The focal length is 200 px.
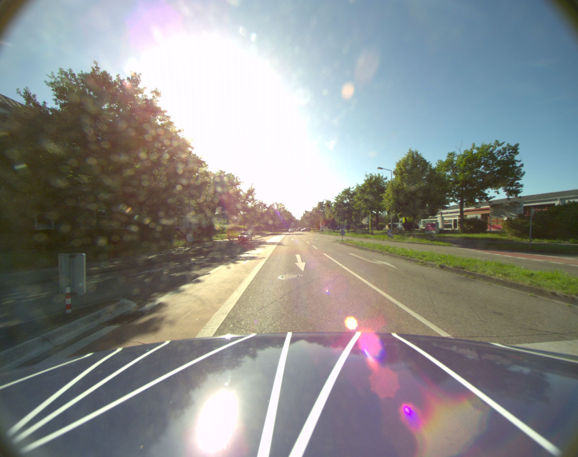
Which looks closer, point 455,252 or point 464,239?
point 455,252

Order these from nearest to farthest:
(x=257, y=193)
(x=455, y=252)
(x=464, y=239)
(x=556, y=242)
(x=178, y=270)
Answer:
(x=178, y=270) < (x=455, y=252) < (x=556, y=242) < (x=464, y=239) < (x=257, y=193)

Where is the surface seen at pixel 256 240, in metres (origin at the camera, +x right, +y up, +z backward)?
(-5.36, -1.56, -32.47)

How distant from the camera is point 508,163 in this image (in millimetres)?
21361

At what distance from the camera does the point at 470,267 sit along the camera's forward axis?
6.85m

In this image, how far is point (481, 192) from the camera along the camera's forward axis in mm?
21436

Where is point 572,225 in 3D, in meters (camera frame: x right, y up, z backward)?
(22.11, 0.40, -15.86)

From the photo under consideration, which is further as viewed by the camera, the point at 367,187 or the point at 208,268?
the point at 367,187

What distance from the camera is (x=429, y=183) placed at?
20.3m

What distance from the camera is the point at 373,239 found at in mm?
26720

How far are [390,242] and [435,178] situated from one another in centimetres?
763

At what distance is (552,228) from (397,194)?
11.7 m

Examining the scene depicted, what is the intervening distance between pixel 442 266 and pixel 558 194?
117ft

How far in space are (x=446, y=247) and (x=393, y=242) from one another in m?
5.18

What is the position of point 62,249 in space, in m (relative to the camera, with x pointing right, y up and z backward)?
(-14.27, -1.17, -12.72)

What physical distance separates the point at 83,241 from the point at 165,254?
4.61 m

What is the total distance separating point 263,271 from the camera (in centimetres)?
827

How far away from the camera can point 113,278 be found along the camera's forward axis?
8.27m

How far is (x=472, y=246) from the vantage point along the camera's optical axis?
667 inches

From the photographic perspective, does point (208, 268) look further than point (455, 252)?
No

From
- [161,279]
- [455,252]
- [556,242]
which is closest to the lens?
[161,279]

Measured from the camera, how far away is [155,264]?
11.0 meters

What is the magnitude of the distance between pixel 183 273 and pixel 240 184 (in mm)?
31665
